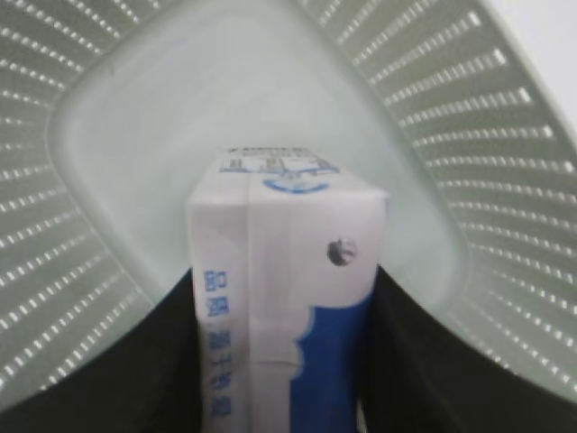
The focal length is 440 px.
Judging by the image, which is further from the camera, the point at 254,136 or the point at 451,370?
the point at 254,136

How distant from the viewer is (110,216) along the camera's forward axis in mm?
193

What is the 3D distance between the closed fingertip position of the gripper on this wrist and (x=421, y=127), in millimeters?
102

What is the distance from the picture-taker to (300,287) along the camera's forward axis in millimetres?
86

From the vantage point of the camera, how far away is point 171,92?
0.620 ft

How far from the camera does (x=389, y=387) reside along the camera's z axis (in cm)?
8.1

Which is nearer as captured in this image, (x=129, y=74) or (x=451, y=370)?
(x=451, y=370)

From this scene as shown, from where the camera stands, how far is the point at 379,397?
0.297ft

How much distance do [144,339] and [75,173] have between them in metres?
0.135

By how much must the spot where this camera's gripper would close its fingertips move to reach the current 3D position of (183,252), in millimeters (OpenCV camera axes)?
(-47, -2, 78)

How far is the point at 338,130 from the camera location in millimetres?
195

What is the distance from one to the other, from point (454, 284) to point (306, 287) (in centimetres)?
14.5

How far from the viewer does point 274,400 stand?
0.094 m

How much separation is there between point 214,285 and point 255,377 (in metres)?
0.023

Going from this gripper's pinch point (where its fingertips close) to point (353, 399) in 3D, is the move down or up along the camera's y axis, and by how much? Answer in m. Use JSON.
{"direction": "down", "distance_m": 0.018}

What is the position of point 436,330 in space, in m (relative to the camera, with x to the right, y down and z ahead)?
(0.027, 0.024, 0.082)

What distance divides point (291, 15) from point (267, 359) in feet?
0.481

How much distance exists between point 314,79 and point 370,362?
0.129 metres

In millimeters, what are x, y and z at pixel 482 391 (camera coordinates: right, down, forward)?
(27, 27, 63)

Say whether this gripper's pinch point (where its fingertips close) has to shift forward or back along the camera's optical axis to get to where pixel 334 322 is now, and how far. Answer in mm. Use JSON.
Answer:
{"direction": "back", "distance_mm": 32}

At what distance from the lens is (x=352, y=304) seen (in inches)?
3.52

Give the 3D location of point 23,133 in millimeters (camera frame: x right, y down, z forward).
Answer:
(-106, -27, 178)

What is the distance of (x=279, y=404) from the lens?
9.4cm

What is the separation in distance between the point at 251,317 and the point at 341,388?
0.026 m
